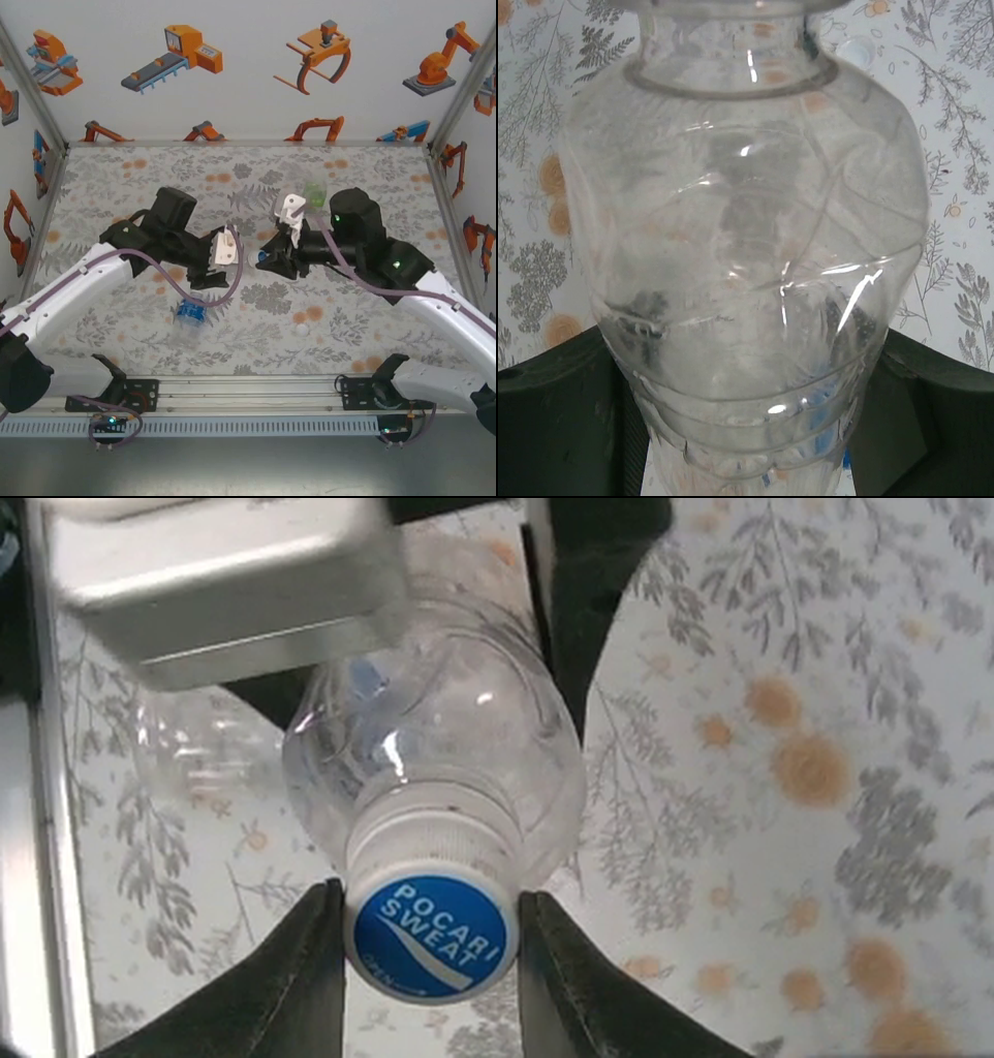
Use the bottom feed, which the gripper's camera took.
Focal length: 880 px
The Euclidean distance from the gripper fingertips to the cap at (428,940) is 3.2 centimeters.
